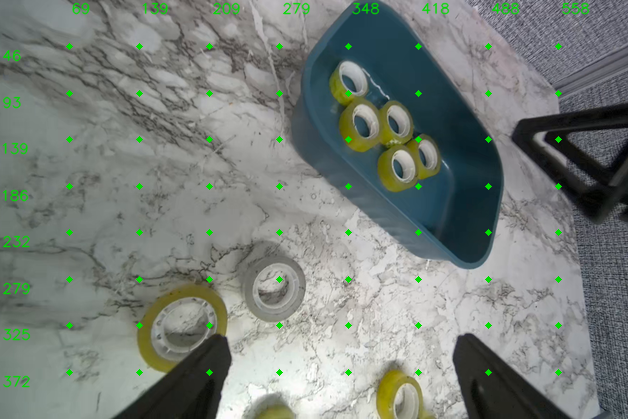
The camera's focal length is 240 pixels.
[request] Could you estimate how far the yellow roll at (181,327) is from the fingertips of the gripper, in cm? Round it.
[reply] Roughly 13 centimeters.
